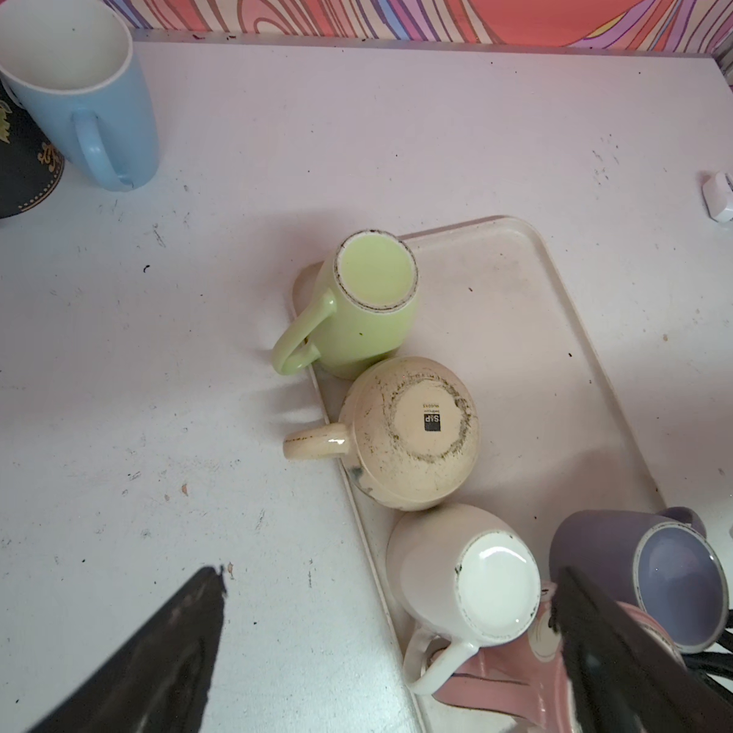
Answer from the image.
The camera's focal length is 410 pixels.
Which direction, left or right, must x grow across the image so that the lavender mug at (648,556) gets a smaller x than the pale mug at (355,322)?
left
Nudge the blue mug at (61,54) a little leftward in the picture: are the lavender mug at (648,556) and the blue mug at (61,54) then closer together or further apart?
further apart
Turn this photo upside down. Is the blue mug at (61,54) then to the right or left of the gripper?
right
